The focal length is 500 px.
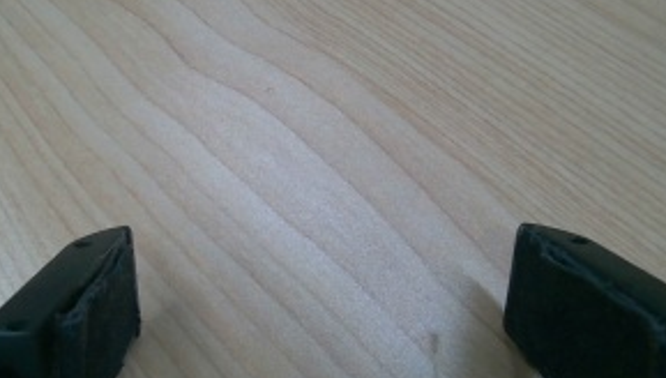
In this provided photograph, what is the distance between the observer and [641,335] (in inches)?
2.52

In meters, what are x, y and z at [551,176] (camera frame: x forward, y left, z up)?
(0.127, -0.052, 0.003)

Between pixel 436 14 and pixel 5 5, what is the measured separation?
131 millimetres

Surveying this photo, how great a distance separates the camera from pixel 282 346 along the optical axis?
0.098 meters

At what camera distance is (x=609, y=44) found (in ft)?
0.510

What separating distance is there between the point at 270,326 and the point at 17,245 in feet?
0.195

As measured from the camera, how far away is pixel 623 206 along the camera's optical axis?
0.124m

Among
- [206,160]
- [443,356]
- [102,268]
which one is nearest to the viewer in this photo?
[102,268]

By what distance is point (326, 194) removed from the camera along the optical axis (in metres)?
0.118

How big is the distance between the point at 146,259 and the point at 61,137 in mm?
43

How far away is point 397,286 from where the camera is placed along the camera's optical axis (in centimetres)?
10.7

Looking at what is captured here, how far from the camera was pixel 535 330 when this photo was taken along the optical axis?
0.084 metres

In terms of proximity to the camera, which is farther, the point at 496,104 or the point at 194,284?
the point at 496,104

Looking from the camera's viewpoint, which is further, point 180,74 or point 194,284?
point 180,74

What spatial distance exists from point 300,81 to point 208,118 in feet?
0.090

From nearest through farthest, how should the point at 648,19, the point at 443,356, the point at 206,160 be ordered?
the point at 443,356, the point at 206,160, the point at 648,19

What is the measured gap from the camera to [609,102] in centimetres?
14.3

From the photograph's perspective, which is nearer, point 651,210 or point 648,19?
point 651,210

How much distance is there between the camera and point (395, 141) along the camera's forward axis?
12.9 centimetres

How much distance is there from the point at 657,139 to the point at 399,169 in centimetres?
6.8

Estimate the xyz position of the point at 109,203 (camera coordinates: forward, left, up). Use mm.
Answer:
(111, 52, -3)

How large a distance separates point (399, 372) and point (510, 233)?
42 millimetres

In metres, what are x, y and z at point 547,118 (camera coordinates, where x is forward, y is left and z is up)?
(0.138, -0.055, 0.018)
